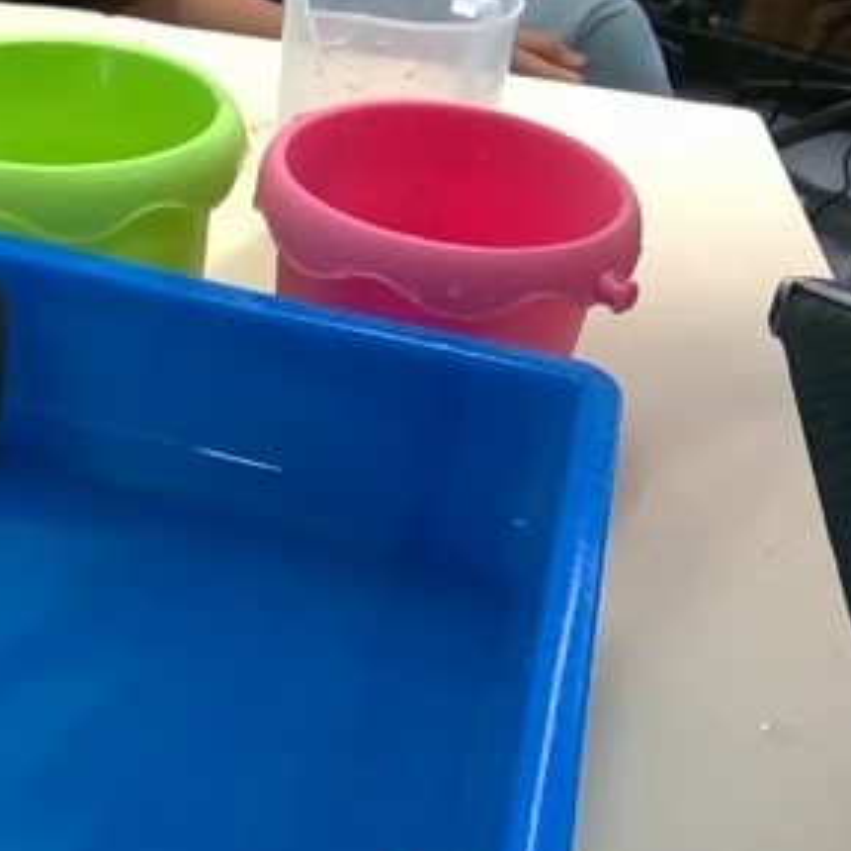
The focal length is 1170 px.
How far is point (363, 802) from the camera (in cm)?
24.9
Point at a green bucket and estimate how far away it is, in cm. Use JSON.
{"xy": [123, 179], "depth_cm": 32.8}
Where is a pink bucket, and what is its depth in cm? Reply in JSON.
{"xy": [458, 217], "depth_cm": 40.8}
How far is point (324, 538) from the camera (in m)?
0.315
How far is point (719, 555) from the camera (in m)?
0.352
